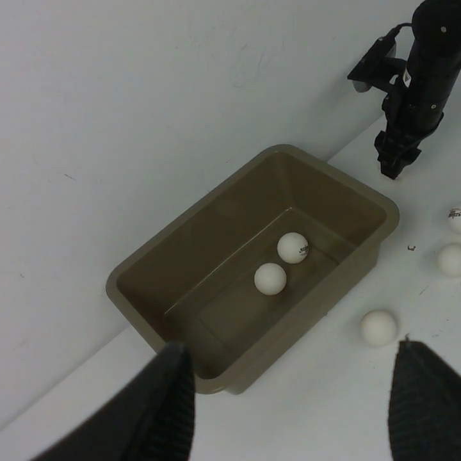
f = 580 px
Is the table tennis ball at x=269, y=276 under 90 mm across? yes
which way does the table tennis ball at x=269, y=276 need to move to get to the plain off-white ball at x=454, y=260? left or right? right
